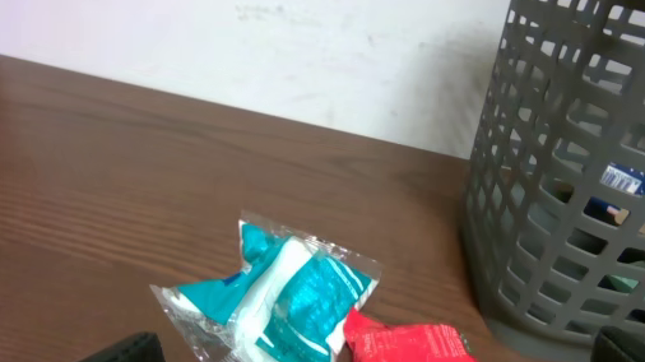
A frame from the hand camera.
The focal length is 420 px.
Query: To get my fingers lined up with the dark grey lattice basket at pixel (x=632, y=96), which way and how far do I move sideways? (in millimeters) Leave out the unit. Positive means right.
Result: 129
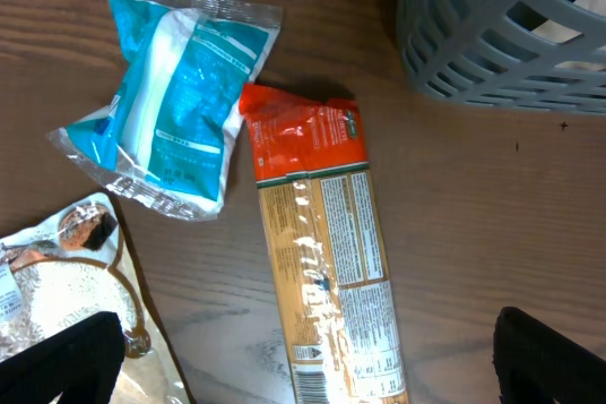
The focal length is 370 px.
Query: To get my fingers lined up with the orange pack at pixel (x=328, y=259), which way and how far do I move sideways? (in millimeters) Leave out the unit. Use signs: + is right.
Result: 25
